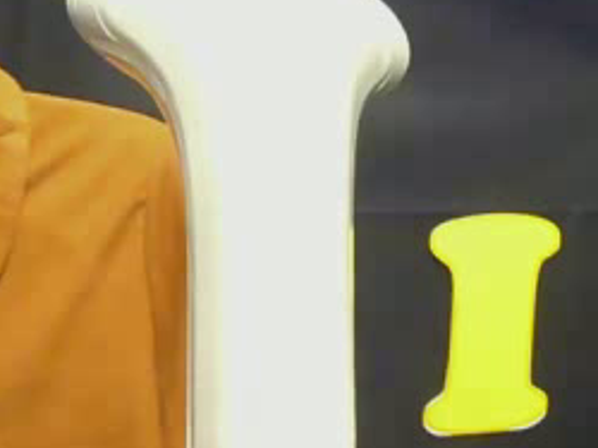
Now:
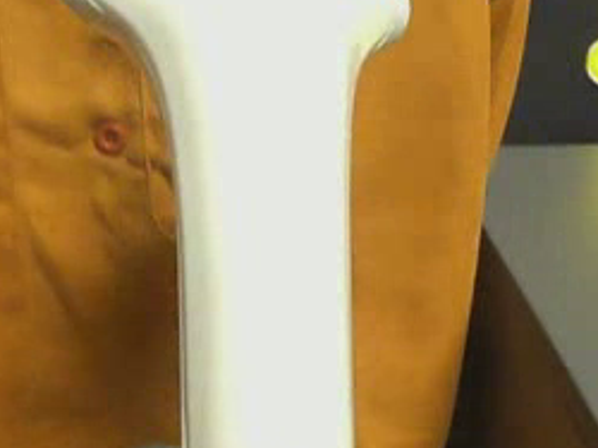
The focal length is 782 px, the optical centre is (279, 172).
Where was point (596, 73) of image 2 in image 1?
[433, 425]
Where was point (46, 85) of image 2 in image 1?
out of view
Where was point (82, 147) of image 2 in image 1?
out of view
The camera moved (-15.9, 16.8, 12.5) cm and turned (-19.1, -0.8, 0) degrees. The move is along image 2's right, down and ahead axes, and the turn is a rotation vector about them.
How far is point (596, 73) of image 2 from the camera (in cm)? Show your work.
In image 1: (433, 425)
Lens distortion: too large to triangulate
Depth by eye ≈ 82.8 cm
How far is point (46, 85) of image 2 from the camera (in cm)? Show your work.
In image 1: out of view, so can't triangulate
Depth by eye ≈ 34.4 cm
